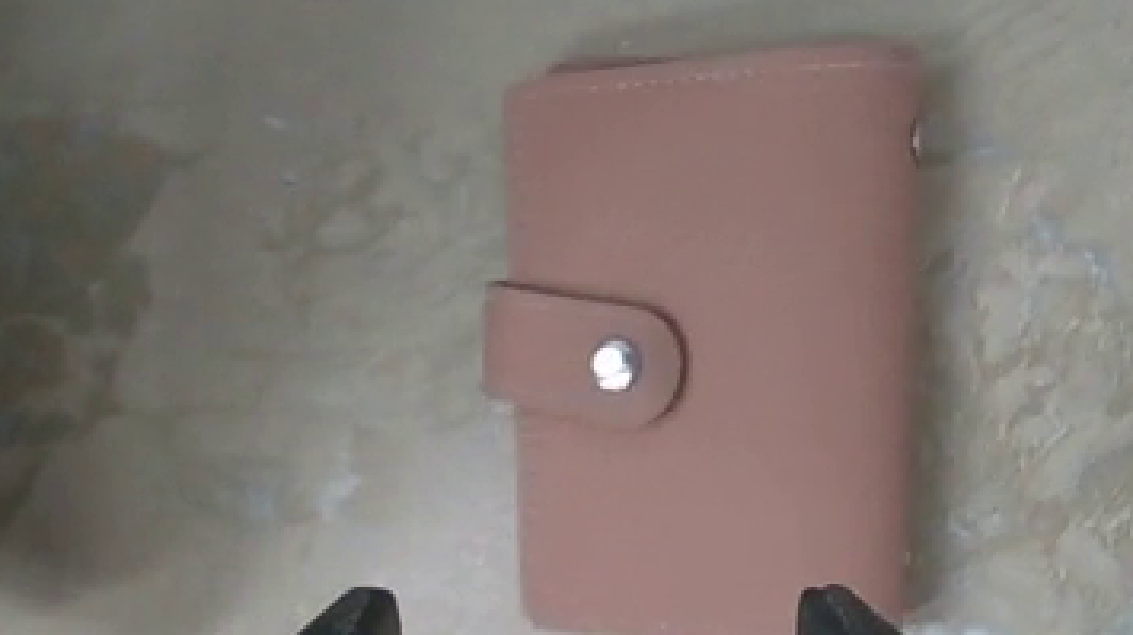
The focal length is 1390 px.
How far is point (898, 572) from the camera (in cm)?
23.8
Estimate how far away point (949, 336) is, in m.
0.246
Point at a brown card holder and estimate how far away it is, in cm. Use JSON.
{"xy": [732, 339], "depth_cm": 24.0}
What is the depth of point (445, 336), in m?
0.285
